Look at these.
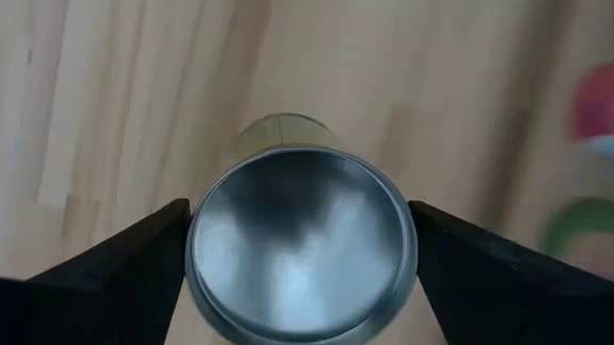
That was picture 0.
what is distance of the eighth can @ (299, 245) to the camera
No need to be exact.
10 cm
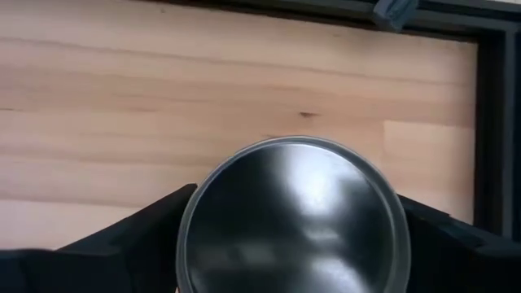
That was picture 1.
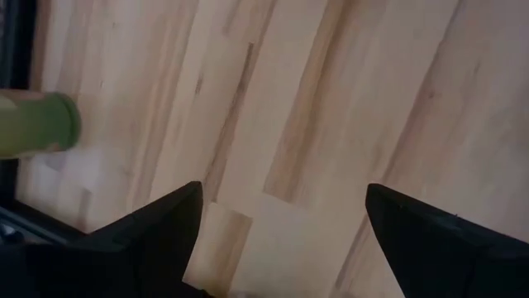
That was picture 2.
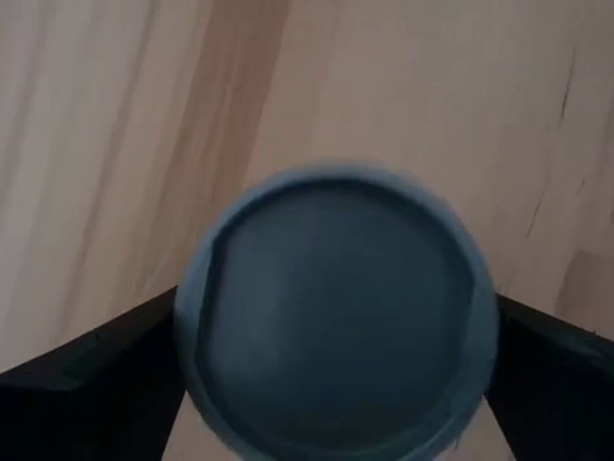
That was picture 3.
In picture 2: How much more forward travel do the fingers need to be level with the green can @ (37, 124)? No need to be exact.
15 cm
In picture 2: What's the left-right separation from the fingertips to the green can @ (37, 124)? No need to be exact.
23 cm left
